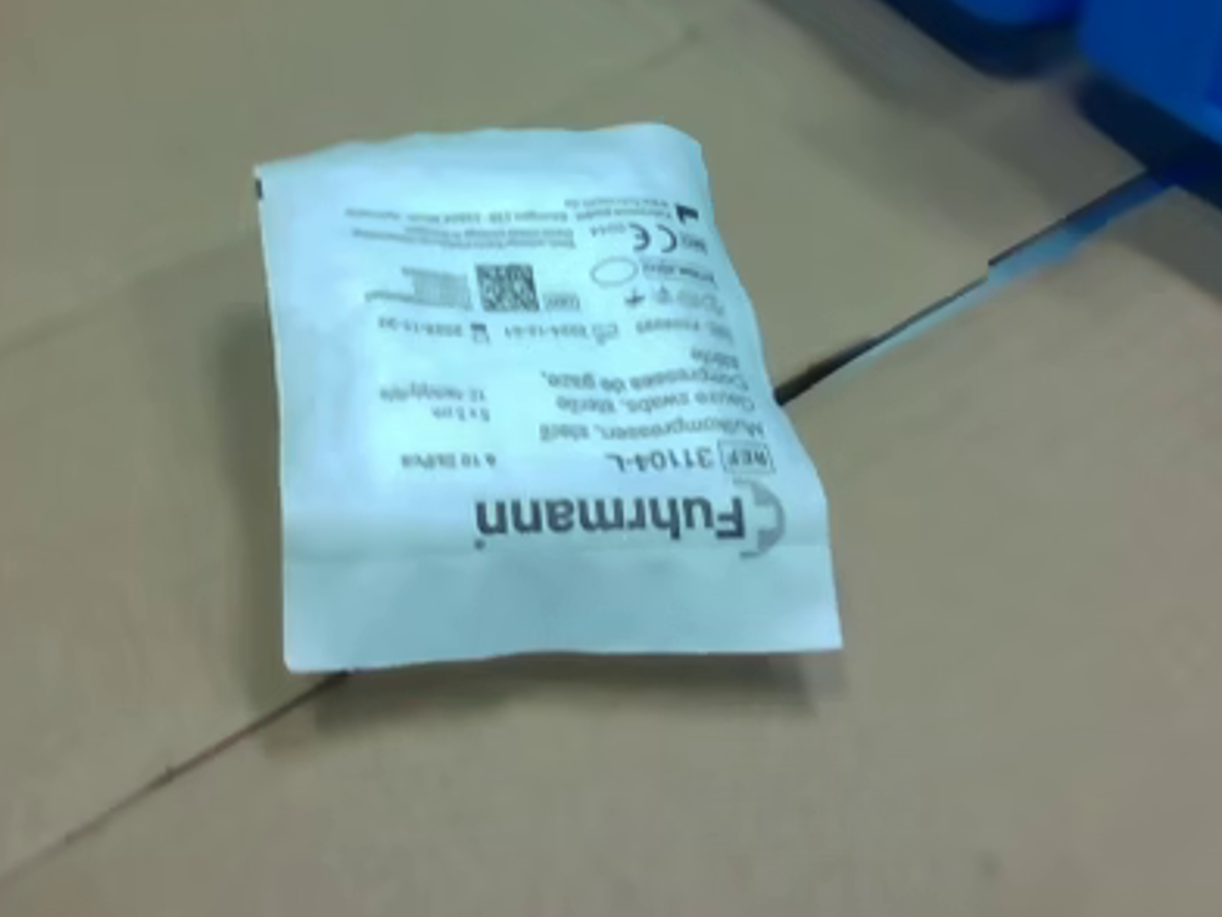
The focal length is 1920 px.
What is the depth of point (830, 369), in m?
0.307
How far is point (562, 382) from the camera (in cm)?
25.8
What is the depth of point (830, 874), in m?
0.239
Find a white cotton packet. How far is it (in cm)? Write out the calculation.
Position in the image: (540, 453)
Edge pixels: (281, 411), (767, 384)
Span in pixels = sqrt((767 - 281)**2 + (411 - 384)**2) = 487 px
True span ~ 6.7 cm
Distance = focal length * true span / span in pixels = 1920 * 6.7 / 487 = 26.4 cm
